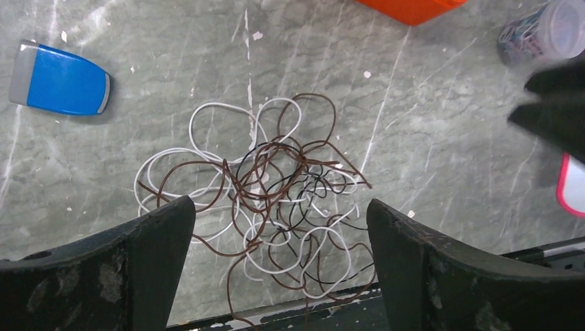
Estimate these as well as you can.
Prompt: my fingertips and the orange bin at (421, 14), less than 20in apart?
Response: yes

